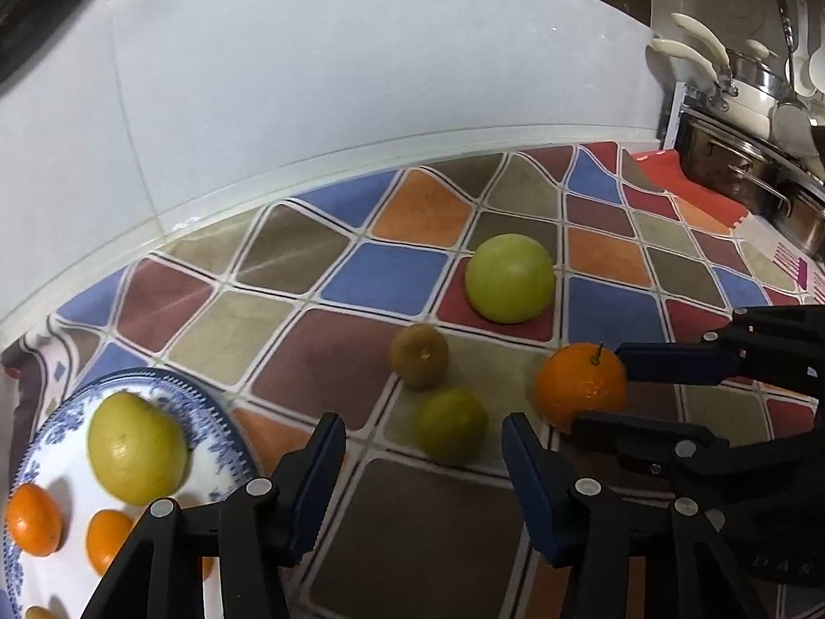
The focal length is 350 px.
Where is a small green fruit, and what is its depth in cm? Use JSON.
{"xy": [451, 426], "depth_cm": 12.8}
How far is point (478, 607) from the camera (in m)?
0.096
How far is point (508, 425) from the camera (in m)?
0.109
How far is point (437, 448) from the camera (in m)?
0.129
